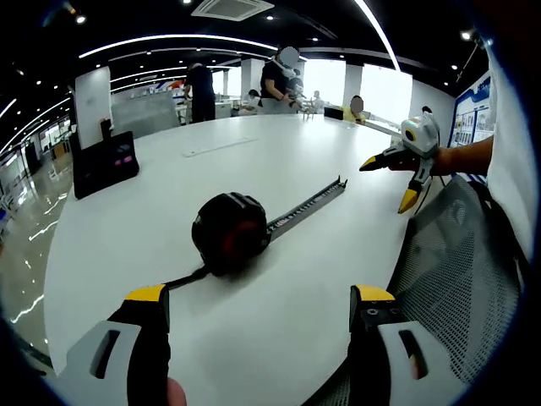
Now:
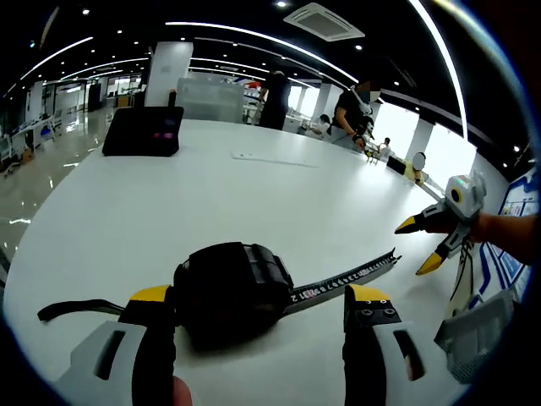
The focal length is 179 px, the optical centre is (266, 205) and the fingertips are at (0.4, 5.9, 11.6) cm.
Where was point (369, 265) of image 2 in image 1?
[322, 192]
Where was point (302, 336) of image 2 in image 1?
[286, 252]
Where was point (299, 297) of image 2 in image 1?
[275, 226]
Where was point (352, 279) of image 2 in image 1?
[310, 205]
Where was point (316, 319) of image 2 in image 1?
[292, 238]
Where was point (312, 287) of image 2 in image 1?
[282, 218]
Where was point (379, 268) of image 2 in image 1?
[330, 193]
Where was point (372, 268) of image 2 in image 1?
[324, 194]
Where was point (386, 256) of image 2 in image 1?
[335, 183]
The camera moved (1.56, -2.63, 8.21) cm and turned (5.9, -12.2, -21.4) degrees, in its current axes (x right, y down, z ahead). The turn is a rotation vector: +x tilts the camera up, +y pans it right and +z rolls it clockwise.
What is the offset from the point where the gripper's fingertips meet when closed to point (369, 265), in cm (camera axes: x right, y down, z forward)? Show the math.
Same point in image 1: (322, 192)
Lens distortion: too large to triangulate
Estimated depth ≈ 22.9 cm
Right of the camera ≈ 15.9 cm
Down from the camera ≈ 9.2 cm
Offset = (right, down, depth) − fingertips = (15.9, 9.2, 22.9) − (0.4, 5.9, 11.6) = (15.5, 3.3, 11.3) cm
Between the fingers? no
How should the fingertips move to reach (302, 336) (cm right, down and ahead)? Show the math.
Same point in image 1: (286, 252)
Lens distortion: too large to triangulate
Estimated depth ≈ 13.8 cm
Right of the camera ≈ 3.5 cm
Down from the camera ≈ 12.8 cm
Offset = (right, down, depth) − fingertips = (3.5, 12.8, 13.8) − (0.4, 5.9, 11.6) = (3.1, 6.9, 2.2) cm
Between the fingers? no
